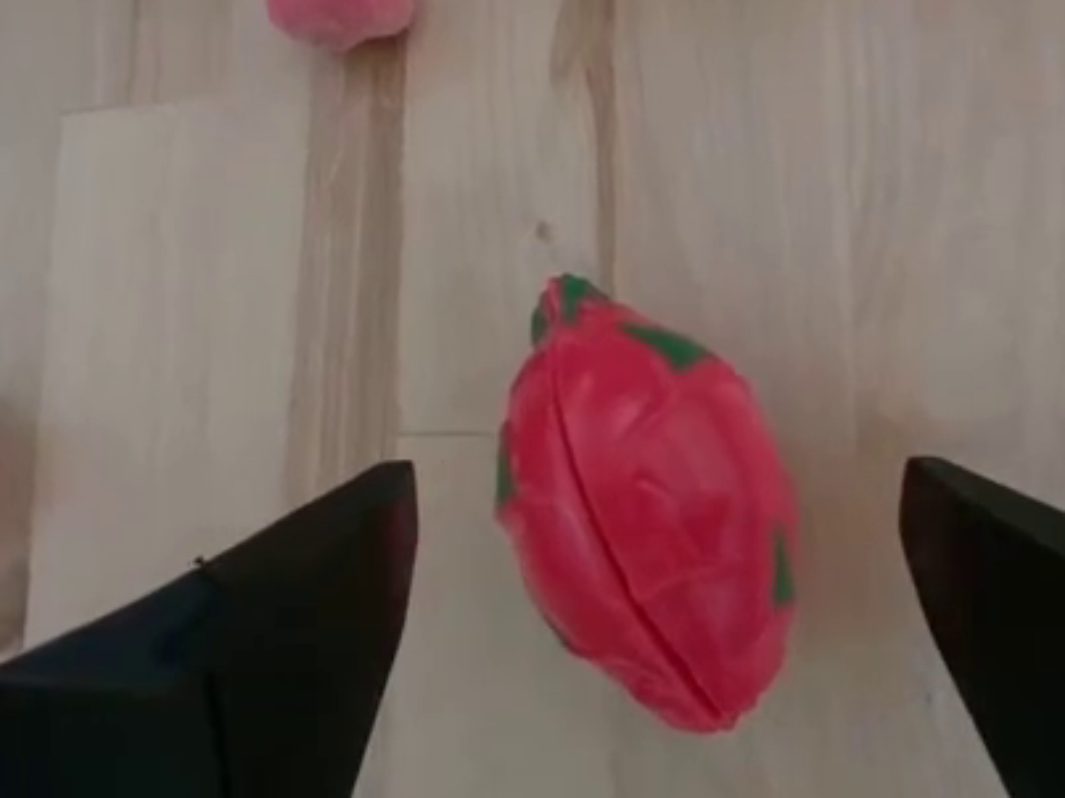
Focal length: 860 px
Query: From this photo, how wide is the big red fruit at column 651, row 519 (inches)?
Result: 2.1 in.
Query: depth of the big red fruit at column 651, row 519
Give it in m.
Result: 0.124 m.
